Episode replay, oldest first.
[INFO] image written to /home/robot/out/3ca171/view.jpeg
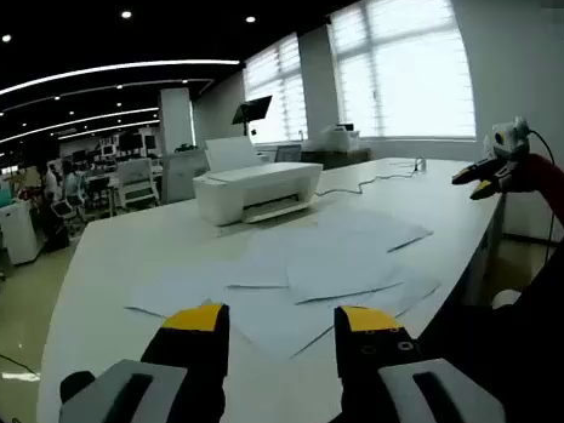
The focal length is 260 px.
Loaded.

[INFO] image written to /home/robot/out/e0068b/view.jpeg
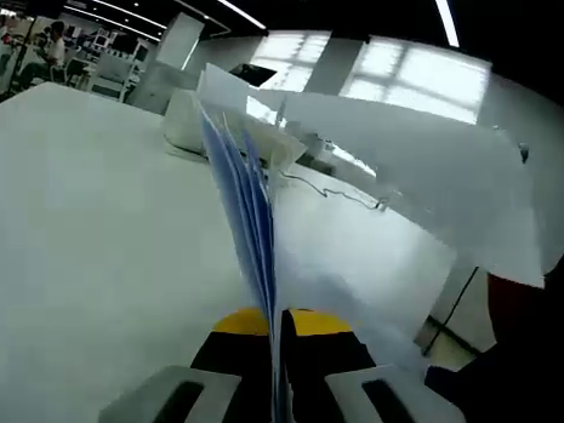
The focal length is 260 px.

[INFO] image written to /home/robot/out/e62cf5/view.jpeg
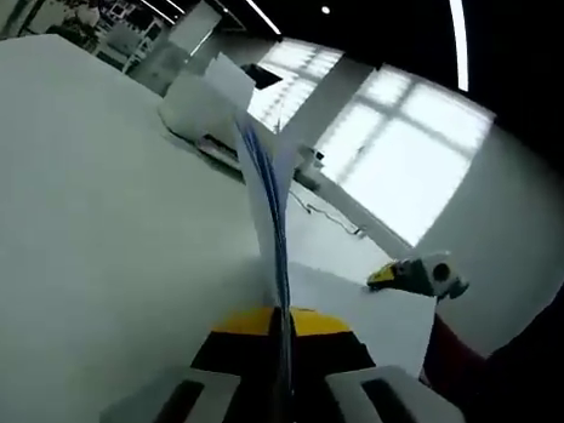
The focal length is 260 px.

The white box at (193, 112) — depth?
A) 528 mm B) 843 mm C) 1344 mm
A)
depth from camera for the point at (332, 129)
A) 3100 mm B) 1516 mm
A)
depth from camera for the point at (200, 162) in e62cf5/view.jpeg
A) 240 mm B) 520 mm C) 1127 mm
B)
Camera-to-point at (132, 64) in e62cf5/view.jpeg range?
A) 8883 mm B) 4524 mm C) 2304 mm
C)
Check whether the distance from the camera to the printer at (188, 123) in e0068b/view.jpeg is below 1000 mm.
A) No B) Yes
B)
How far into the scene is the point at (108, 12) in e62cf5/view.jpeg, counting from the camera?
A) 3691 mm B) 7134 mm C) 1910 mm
A)
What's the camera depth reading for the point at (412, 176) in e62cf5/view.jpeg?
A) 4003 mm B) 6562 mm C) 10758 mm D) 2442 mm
D)
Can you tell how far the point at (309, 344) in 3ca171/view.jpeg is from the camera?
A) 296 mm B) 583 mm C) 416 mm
A)
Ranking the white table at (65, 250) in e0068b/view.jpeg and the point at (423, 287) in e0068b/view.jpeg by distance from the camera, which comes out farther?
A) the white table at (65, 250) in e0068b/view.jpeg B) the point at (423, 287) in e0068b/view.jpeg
B)
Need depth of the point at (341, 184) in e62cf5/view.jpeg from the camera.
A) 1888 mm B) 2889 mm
B)
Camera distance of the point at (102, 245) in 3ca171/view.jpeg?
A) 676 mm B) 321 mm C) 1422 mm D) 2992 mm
A)
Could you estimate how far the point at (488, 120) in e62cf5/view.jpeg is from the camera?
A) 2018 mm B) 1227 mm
A)
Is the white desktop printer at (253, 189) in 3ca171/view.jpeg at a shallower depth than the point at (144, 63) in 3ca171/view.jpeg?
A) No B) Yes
B)
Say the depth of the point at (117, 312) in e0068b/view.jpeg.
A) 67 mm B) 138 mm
B)
